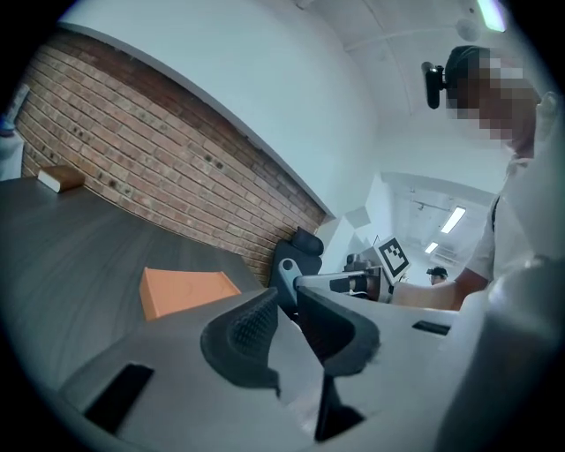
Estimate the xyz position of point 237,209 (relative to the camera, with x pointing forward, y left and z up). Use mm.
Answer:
(790, 289, 90)

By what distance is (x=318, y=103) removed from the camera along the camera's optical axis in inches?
29.92

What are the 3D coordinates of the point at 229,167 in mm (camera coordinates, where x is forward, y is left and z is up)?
(687, 309, 322)

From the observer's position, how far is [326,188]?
3.405 feet

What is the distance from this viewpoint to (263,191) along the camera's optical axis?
33.95 inches

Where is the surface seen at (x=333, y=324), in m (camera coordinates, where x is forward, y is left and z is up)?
(0.065, -0.029, -0.059)

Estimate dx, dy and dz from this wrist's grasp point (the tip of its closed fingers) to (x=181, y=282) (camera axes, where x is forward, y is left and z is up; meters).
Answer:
(0.154, 0.259, -0.091)

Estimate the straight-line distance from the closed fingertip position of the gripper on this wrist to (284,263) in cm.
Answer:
8.6

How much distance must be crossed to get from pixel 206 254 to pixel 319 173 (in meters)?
0.913

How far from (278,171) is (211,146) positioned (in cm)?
45.4

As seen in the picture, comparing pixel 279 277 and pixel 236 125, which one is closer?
pixel 236 125

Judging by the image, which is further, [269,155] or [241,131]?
[269,155]

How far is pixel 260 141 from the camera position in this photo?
650mm

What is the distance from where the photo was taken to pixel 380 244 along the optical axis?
0.579ft

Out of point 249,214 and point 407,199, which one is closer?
point 249,214

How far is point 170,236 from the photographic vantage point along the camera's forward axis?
54.1cm

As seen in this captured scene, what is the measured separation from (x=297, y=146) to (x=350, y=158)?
2.287ft

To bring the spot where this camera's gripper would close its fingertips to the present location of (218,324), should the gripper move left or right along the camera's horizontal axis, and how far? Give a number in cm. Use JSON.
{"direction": "left", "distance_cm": 4.1}

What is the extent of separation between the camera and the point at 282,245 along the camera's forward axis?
0.944m

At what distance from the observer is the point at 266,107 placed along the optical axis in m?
0.574

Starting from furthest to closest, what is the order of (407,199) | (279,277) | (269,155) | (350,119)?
(407,199) > (350,119) > (279,277) > (269,155)

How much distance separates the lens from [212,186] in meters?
0.665

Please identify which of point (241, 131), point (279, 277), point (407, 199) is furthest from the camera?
point (407, 199)

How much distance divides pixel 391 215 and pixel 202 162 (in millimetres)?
4081

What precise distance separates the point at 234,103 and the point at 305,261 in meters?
1.132

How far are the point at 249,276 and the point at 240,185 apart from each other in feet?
1.715

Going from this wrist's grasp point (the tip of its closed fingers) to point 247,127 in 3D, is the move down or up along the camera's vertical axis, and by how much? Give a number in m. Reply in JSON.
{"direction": "up", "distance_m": 0.539}
